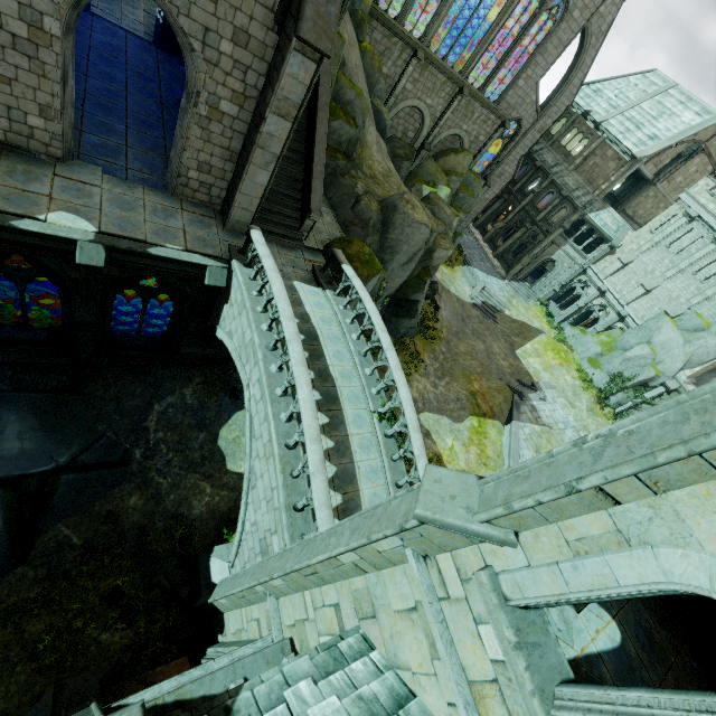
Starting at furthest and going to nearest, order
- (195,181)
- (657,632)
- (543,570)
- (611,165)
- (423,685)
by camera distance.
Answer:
(611,165) → (195,181) → (657,632) → (423,685) → (543,570)

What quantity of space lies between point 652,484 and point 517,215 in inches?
1748

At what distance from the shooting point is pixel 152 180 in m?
11.8

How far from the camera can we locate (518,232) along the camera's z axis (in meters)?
39.8

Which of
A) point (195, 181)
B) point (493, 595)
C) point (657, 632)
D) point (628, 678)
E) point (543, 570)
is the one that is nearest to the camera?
point (543, 570)

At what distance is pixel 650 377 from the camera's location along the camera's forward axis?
3152 cm

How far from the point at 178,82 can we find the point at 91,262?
12.0 m

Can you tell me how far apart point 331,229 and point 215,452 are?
10654 millimetres

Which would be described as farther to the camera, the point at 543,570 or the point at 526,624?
the point at 526,624

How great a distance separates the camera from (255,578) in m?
7.52

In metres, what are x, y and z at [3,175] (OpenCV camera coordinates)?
(-8.89, -4.59, 8.99)

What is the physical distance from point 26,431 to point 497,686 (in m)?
14.7

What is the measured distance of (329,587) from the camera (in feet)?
19.7

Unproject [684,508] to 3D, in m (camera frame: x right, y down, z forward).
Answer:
(2.32, 1.07, 2.55)

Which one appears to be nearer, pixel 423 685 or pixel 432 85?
pixel 423 685

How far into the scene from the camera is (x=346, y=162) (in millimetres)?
17562

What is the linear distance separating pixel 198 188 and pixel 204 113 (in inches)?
94.1

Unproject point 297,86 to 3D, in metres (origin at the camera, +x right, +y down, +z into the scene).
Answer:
(-1.60, -7.12, 9.39)

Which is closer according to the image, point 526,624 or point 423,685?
point 526,624

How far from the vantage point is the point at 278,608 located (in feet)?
24.3

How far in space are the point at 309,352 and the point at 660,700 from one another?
30.2 feet

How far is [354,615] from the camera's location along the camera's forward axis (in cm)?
545

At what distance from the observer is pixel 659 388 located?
1265 inches
